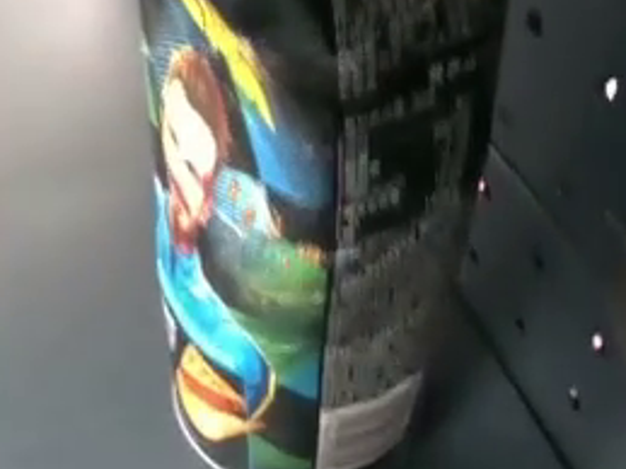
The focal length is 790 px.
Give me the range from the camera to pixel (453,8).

104 millimetres.

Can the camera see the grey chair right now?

No.

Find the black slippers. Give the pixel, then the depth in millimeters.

I can't tell, because I don't see any black slippers.

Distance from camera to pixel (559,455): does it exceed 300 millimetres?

No.

